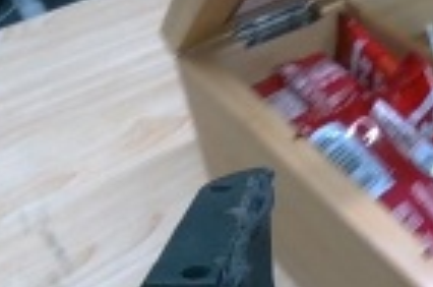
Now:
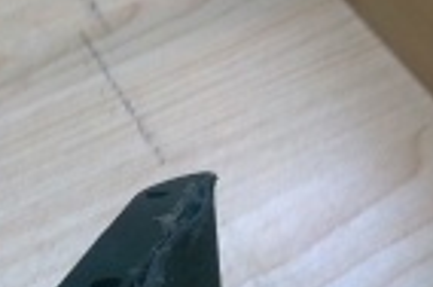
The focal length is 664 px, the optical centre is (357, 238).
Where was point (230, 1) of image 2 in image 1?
[161, 237]
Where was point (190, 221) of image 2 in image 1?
on the gripper
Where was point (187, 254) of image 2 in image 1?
on the gripper
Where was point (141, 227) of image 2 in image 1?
on the gripper
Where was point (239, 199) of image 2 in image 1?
out of view
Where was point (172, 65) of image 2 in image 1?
out of view
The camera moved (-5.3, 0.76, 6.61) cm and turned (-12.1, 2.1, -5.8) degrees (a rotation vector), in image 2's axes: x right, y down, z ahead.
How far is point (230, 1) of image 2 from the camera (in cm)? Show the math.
Match in image 1: (161, 237)
Lens distortion: small
Without the rotation = (161, 237) rotated by (12.1, -2.1, 5.8) degrees = (137, 72)
Shift in x = 137 - 230 = -93 px
Pixels from centre = 137 - 357 = -220 px
Depth = (focal length * move right - pixels from centre * move ahead) / shift = (664 * (-5.3) - (-220) * 6.61) / (-93) = (-3519.2 - (-1454.2)) / (-93) = -2065 / (-93) = 22.2 cm
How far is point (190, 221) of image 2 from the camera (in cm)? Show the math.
Match in image 1: it moves with the camera, so can't triangulate
Depth ≈ 9.0 cm
